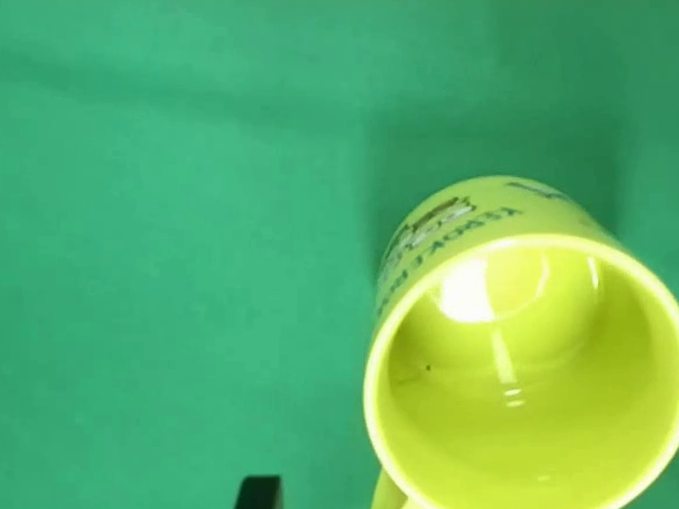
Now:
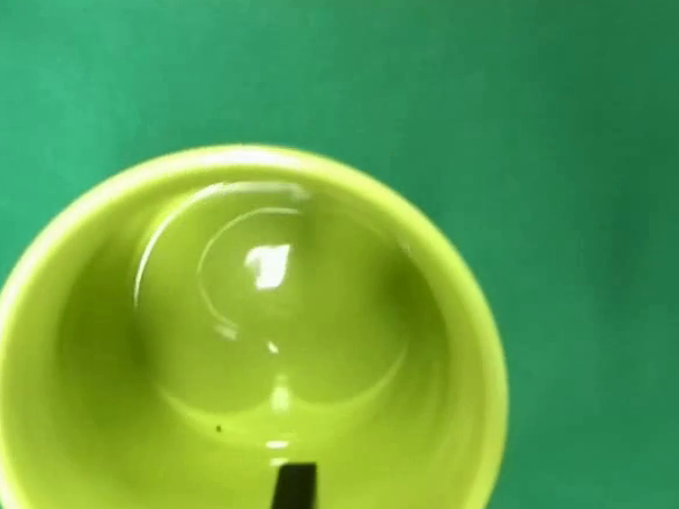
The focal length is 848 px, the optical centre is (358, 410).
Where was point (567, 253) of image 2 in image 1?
out of view
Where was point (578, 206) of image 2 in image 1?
out of view
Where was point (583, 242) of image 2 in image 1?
out of view
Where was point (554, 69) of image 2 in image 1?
out of view
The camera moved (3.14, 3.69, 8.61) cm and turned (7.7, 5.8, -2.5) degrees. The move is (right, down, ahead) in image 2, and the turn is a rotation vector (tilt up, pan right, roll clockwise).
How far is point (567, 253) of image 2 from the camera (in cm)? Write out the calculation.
Same point in image 1: out of view, so can't triangulate
Depth ≈ 23.0 cm
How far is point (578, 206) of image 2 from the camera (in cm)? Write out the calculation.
Same point in image 1: out of view, so can't triangulate
Depth ≈ 22.6 cm
